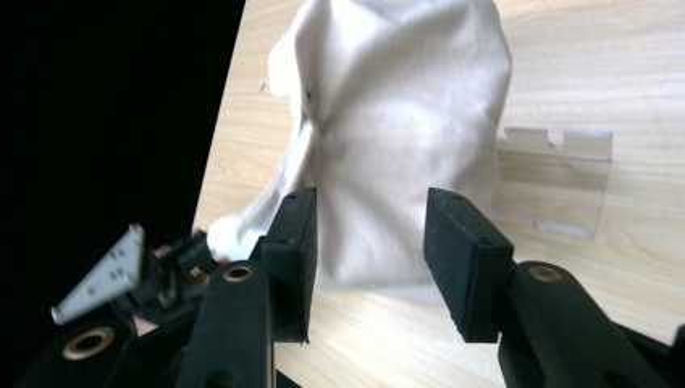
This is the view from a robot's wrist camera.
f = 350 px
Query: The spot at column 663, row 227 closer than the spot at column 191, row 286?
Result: Yep
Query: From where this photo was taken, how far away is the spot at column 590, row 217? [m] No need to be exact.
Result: 0.27 m
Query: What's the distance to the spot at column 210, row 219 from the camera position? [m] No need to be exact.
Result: 0.59 m
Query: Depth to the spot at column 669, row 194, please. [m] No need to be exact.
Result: 0.25 m
